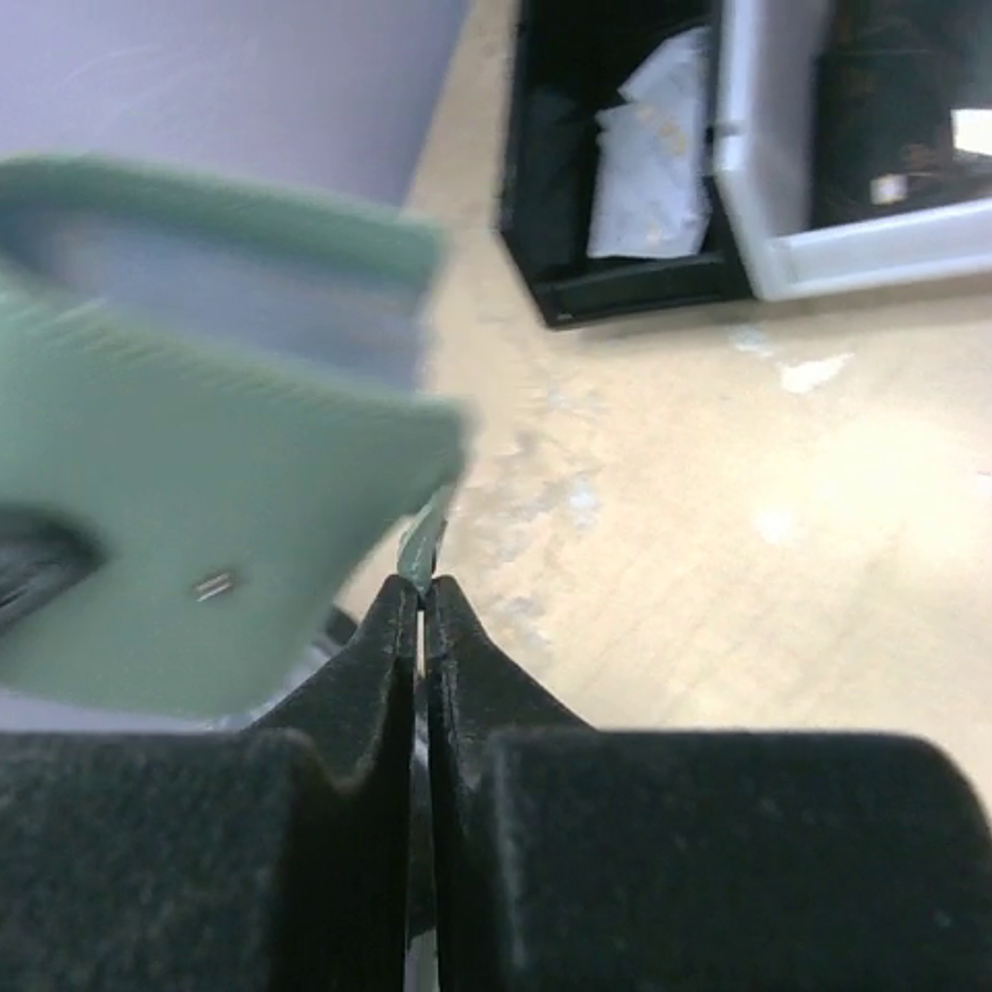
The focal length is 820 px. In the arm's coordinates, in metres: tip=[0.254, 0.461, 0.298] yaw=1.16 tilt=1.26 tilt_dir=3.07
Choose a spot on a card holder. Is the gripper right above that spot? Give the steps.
Card holder: pixel (168, 476)
Spot straight below the gripper: (903, 641)
Offset right in the image ≈ -0.003 m
Offset up in the image ≈ 0.014 m
Image right, in the arm's axes = (cos(yaw), sin(yaw)) = (cos(1.16), sin(1.16)) = (0.399, 0.917)
Image up, in the arm's axes = (-sin(yaw), cos(yaw)) = (-0.917, 0.399)
Move = offset right · image right + offset up · image up = -0.003 · (0.399, 0.917) + 0.014 · (-0.917, 0.399) = (-0.014, 0.003) m
Target = tip + move = (0.254, 0.461) + (-0.014, 0.003) = (0.240, 0.464) m
Distance to move = √((-0.014)² + 0.003²) = 0.014 m
Lined up (within 0.02 m)? 0.014 < 0.02, so yes
